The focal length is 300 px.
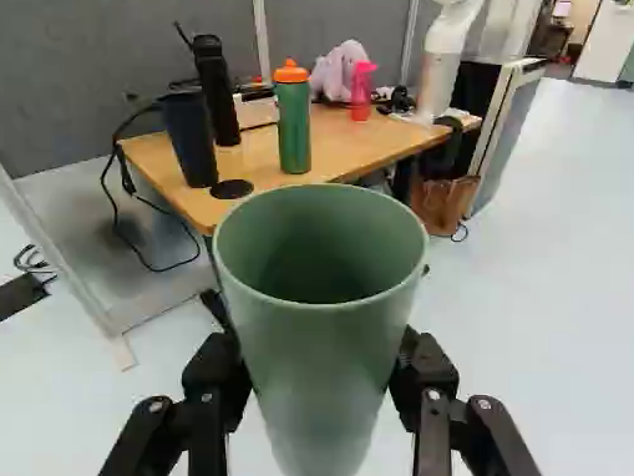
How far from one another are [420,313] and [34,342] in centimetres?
147.7

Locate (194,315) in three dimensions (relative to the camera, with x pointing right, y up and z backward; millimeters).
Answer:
(-484, -311, -1162)

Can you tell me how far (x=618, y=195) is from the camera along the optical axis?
80.18 inches

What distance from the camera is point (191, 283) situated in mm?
1243

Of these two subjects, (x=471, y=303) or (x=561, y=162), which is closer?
(x=471, y=303)

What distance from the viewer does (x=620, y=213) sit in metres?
1.831

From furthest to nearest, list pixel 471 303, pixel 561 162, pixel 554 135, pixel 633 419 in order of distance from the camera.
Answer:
pixel 554 135 > pixel 561 162 > pixel 471 303 > pixel 633 419

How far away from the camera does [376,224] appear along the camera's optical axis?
12.3cm

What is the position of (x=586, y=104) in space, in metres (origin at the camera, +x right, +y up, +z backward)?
(3.867, 1.919, -4.319)

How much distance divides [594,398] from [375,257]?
126.5 centimetres

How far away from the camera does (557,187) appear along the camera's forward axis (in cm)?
213.3

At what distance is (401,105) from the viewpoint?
112.3 cm

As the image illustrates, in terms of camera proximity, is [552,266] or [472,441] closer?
[472,441]

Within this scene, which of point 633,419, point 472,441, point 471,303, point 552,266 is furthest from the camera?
point 552,266

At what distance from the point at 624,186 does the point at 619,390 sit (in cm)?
199.7

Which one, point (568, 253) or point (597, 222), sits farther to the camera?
point (597, 222)

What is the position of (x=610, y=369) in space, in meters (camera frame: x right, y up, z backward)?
(1.034, -0.460, -0.966)

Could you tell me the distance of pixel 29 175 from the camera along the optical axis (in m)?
0.818

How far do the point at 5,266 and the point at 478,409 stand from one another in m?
2.107

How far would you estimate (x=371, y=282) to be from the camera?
135mm

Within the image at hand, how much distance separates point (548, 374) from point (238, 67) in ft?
4.924

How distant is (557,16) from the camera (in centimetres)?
625.9

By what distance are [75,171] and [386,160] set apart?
34.67 inches
